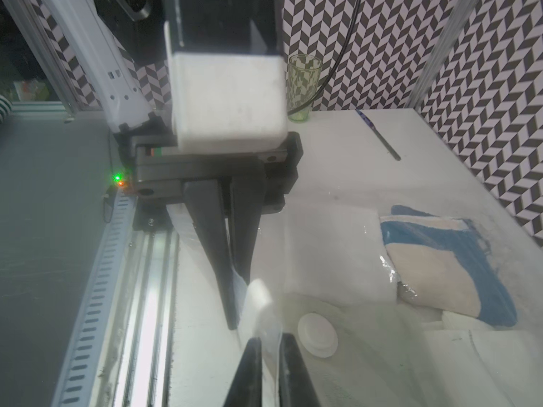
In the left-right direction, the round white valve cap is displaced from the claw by 9.5 cm to the right.
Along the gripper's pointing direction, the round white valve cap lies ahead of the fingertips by 16.5 cm.
